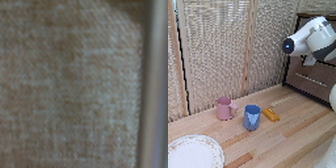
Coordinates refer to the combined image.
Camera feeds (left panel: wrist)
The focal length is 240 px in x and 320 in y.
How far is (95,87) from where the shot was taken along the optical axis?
0.070 meters

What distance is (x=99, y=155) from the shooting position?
0.248 ft

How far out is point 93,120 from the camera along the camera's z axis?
2.86 inches

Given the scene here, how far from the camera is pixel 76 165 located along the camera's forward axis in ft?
0.254

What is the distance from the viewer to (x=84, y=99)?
2.80 inches
